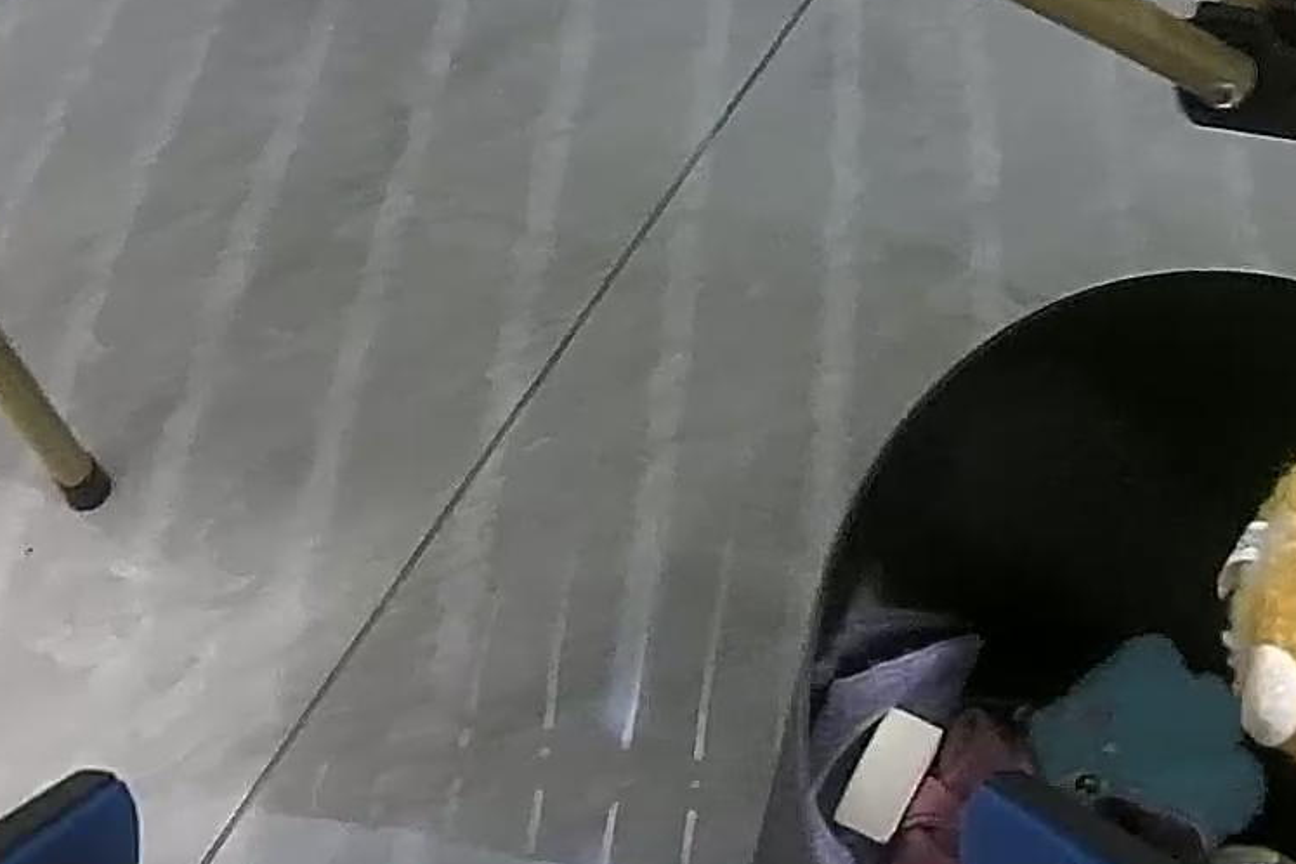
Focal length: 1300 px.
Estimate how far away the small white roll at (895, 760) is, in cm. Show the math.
True size ≈ 4.6 cm
Opposite edges: (859, 833), (918, 715)
Size in pixels = √((918 - 859)² + (833 - 715)²) = 132 px
Depth = focal length × true size / size in pixels = 1300 × 4.6 / 132 = 45.3 cm
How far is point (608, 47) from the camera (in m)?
0.694
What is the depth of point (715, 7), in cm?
70.5
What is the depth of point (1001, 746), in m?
0.421
